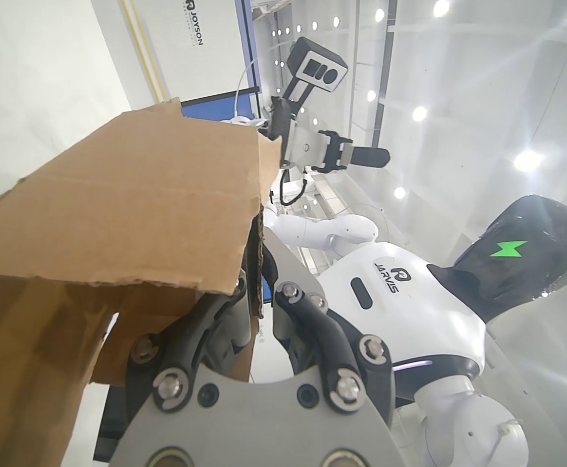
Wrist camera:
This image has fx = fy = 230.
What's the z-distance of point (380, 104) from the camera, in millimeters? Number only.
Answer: 5113
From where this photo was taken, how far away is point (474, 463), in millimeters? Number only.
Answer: 281
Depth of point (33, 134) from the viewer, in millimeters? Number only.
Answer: 252
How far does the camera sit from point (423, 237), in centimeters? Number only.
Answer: 497.6
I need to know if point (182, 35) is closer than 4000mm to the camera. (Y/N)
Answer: Y
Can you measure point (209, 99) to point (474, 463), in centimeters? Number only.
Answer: 322.2
